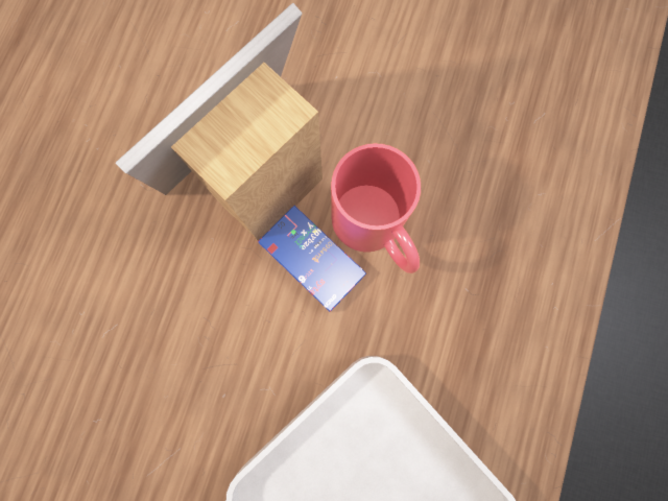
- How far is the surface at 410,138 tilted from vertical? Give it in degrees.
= 90
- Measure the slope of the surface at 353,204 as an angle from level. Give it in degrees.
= 0
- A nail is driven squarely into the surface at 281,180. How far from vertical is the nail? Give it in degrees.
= 90
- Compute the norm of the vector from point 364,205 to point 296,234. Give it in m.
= 0.07
